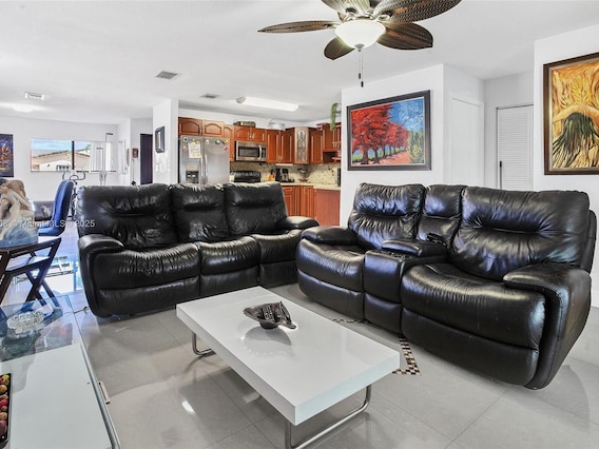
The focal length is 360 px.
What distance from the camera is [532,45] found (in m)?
3.63

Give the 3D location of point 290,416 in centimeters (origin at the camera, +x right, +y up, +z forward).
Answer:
(-3, -64, 120)

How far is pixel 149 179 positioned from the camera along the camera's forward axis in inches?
331

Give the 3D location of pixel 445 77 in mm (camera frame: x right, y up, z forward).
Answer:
(1703, 1716, 4210)

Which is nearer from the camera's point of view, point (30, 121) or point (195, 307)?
point (195, 307)

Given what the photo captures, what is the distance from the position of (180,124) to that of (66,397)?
571cm

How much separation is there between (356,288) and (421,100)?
281 cm

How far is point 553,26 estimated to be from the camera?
321 cm

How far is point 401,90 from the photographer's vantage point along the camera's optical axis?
15.1ft

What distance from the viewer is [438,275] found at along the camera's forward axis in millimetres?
2220

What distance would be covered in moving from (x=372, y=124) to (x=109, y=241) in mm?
3624

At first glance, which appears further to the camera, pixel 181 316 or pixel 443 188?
pixel 443 188

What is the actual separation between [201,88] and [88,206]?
9.20ft

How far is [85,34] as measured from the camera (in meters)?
3.27

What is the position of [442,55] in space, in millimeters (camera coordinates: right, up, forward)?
(1541, 1825, 3892)

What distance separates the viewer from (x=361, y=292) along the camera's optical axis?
2.64 m

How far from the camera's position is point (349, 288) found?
8.93ft

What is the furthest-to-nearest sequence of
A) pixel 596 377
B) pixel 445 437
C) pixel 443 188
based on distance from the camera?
pixel 443 188 → pixel 596 377 → pixel 445 437

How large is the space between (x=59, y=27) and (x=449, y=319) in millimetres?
3881

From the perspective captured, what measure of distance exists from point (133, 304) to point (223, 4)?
7.85 ft

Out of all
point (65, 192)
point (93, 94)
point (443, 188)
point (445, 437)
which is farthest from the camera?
point (93, 94)

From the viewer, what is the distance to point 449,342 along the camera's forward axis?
2.06 m
